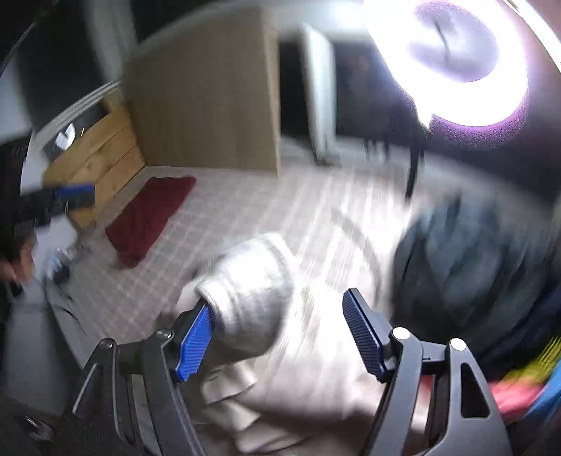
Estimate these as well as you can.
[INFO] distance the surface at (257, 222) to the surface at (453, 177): 49 centimeters
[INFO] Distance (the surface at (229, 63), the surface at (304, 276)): 46 centimeters
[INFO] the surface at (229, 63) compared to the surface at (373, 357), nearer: The surface at (373, 357)
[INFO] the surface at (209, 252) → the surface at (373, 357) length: 36 centimeters
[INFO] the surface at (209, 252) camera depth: 38 centimeters
